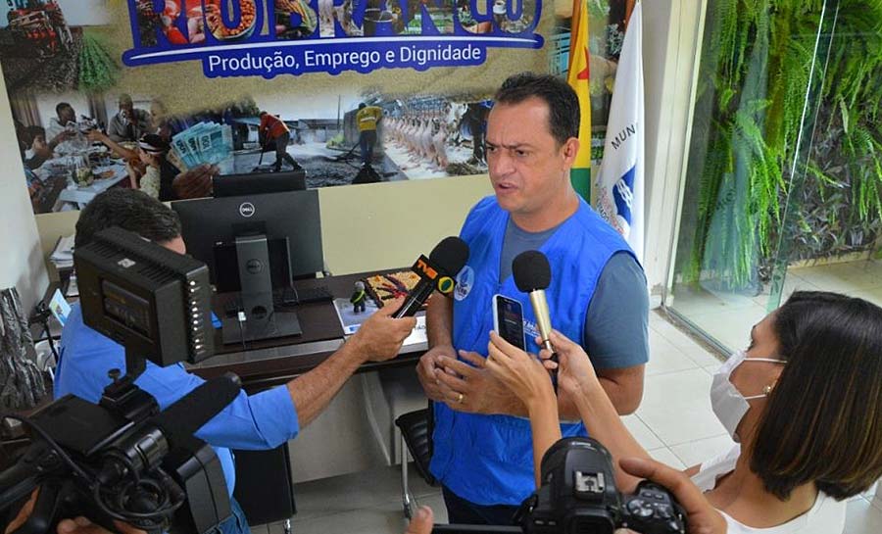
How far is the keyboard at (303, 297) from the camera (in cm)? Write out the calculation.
Endpoints: (273, 297), (331, 292)
Actual span ≈ 24.4 cm
Span in pixels = √((331 - 273)² + (297 - 292)²) = 58 px
Focal length ≈ 660 px
Depth = focal length × actual span / span in pixels = 660 × 24.4 / 58 = 277.7 cm
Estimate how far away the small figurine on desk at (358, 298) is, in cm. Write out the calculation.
Endpoints: (361, 281), (356, 313)
Actual span ≈ 13.5 cm
Span in pixels = √((361 - 356)² + (313 - 281)²) = 32 px
Depth = focal length × actual span / span in pixels = 660 × 13.5 / 32 = 278.4 cm
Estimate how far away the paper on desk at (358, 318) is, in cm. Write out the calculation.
Endpoints: (338, 316), (426, 328)
Actual span ≈ 35.4 cm
Span in pixels = √((426 - 338)² + (328 - 316)²) = 89 px
Depth = focal length × actual span / span in pixels = 660 × 35.4 / 89 = 262.5 cm
